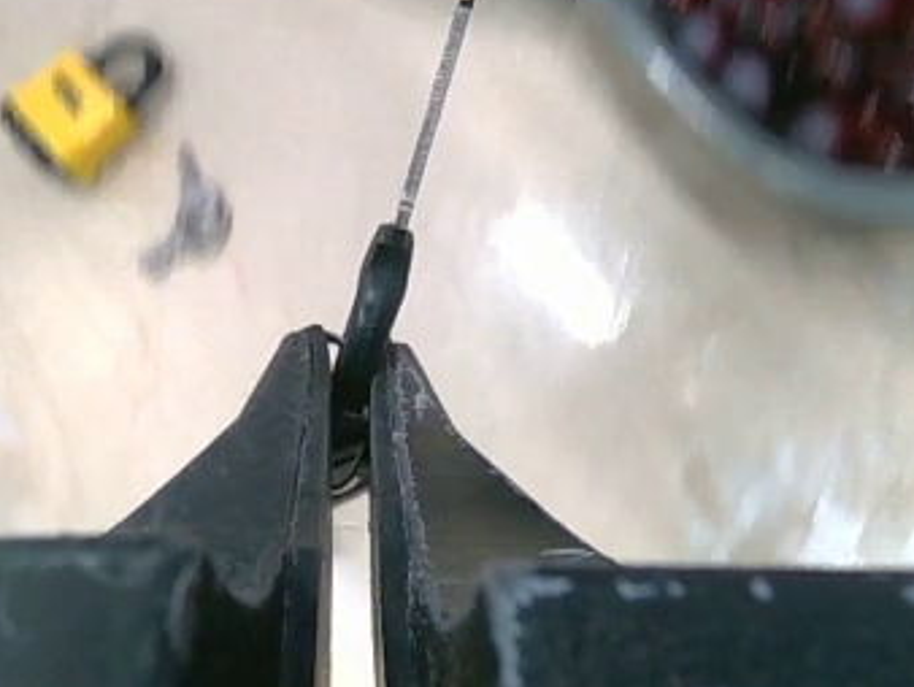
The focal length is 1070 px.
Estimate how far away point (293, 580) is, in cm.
7.1
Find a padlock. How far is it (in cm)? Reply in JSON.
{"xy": [77, 112], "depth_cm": 43.3}
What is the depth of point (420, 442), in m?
0.10
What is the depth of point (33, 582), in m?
0.03
